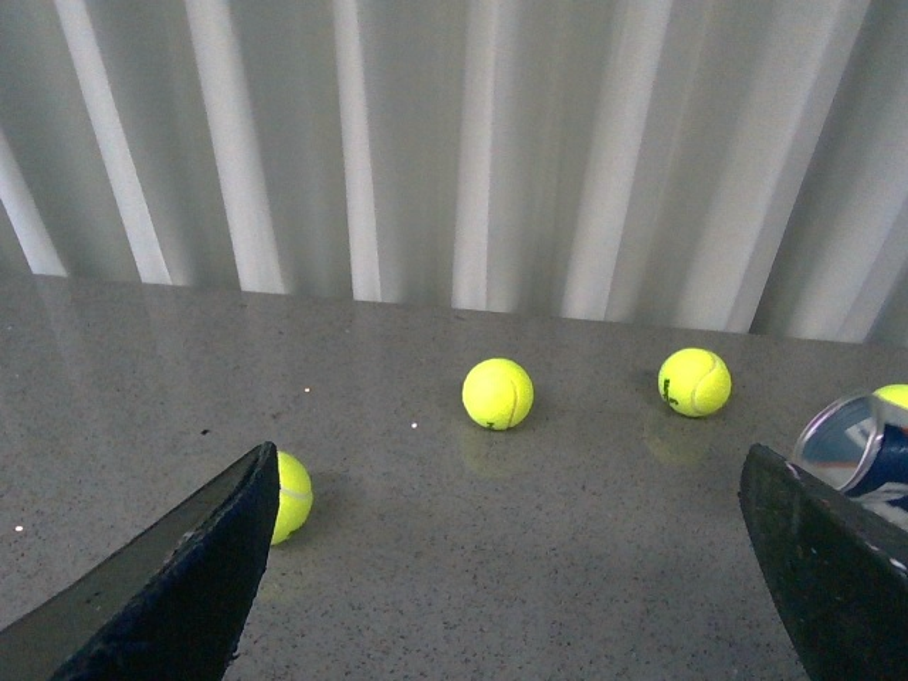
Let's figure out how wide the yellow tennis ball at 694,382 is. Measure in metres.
0.067 m
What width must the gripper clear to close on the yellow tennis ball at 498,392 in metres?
0.064 m
